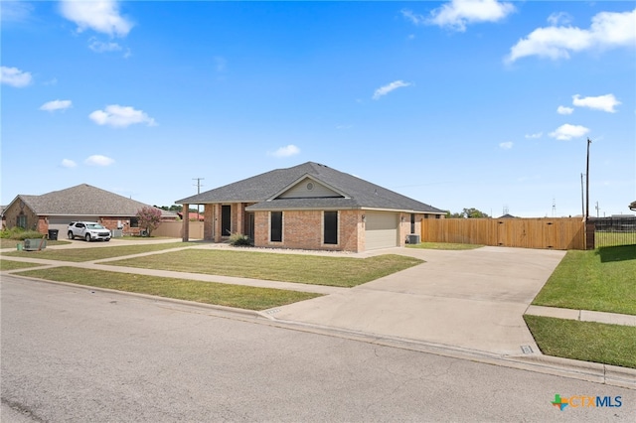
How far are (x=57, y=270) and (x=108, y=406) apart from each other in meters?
14.9

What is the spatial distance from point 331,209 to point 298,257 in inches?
177

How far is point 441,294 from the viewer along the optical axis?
36.7 ft

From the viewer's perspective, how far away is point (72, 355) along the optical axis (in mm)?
6148

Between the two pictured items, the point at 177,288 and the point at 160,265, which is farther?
the point at 160,265

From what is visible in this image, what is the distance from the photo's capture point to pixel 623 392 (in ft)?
16.3

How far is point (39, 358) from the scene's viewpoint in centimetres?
603

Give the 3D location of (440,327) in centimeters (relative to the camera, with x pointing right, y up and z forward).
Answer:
(248, -234, 793)

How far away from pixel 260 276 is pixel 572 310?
9502mm

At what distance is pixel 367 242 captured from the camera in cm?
2458

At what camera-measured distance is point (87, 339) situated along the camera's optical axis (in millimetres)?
7059

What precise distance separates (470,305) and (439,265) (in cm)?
783

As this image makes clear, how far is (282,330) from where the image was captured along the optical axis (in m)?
7.83

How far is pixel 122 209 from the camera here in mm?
45188

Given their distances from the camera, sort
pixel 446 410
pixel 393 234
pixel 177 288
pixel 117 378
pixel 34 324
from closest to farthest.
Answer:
1. pixel 446 410
2. pixel 117 378
3. pixel 34 324
4. pixel 177 288
5. pixel 393 234

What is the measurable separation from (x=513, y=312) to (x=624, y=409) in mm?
4655

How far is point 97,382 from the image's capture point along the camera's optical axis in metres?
5.11

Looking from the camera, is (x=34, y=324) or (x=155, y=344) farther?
(x=34, y=324)

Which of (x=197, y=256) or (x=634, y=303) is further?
(x=197, y=256)

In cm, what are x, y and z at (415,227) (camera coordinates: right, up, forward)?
(827, -139, 3316)

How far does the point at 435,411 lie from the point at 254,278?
10.1 metres

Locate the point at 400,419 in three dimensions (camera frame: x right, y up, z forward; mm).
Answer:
(888, -2227, 4199)

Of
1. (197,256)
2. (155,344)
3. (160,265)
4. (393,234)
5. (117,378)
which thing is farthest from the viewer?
(393,234)
